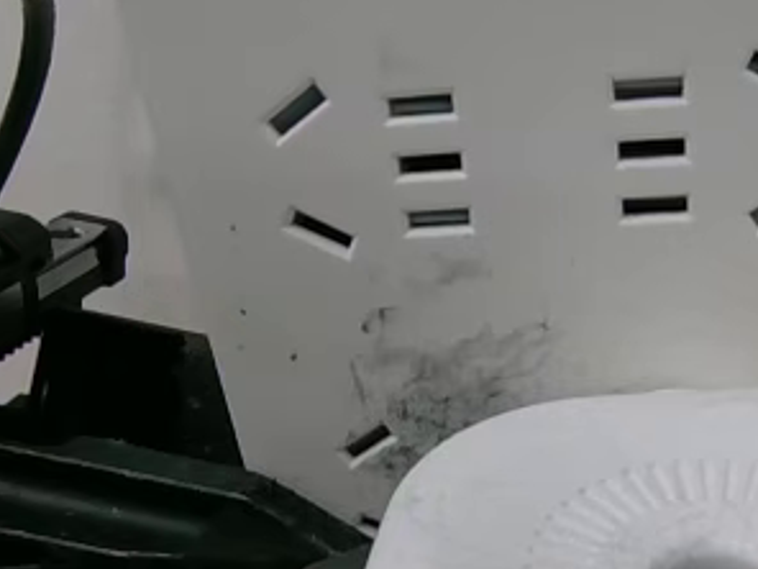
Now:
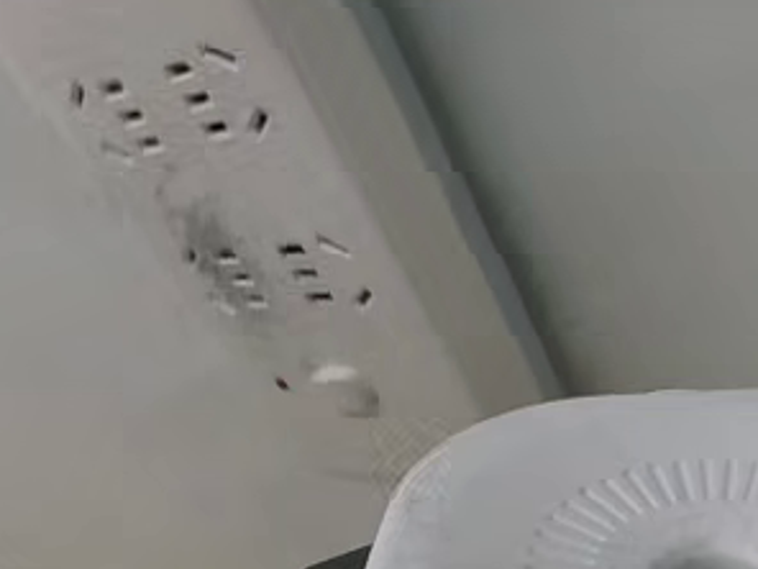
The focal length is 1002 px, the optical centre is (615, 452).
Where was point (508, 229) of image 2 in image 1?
hidden
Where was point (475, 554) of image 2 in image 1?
moved
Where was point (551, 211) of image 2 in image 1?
out of view
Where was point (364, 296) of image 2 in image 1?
hidden
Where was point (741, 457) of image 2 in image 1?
moved
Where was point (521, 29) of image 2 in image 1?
out of view
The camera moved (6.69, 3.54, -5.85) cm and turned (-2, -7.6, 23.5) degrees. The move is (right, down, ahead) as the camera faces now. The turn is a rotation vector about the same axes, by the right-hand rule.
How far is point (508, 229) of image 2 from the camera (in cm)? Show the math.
Match in image 1: hidden, so can't triangulate
Estimated depth ~ 24.8 cm
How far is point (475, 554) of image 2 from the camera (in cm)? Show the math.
Match in image 1: it moved, so can't triangulate
Estimated depth ~ 7.4 cm
